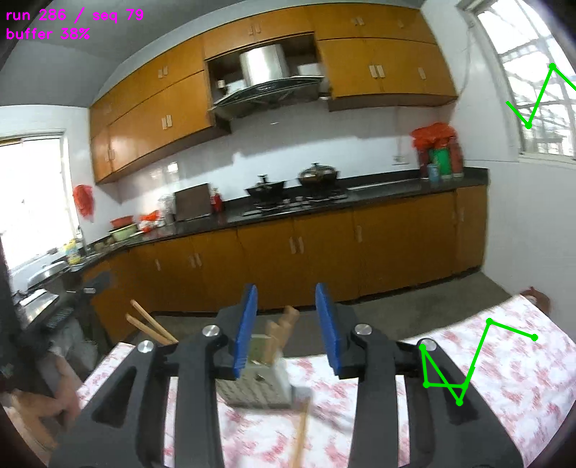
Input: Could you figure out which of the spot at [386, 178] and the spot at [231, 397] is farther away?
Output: the spot at [386, 178]
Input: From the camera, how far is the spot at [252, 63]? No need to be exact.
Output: about 4 feet
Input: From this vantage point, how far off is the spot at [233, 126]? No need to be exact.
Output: about 6 feet
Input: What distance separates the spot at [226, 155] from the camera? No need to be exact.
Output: about 6 feet
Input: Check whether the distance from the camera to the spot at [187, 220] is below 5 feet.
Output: no
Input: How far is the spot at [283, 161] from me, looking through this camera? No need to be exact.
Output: about 6 feet
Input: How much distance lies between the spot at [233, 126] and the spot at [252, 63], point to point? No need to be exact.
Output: about 2 feet
